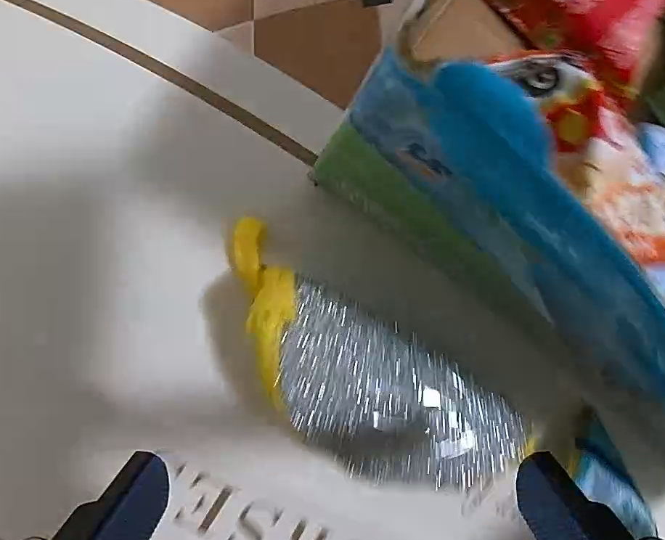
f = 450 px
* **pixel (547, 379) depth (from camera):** 17.7 cm
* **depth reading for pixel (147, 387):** 14.9 cm
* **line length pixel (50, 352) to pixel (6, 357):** 2.2 cm
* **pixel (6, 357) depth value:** 13.7 cm
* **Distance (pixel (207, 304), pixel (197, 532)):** 9.6 cm
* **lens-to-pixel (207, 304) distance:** 15.2 cm
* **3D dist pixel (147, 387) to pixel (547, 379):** 16.6 cm
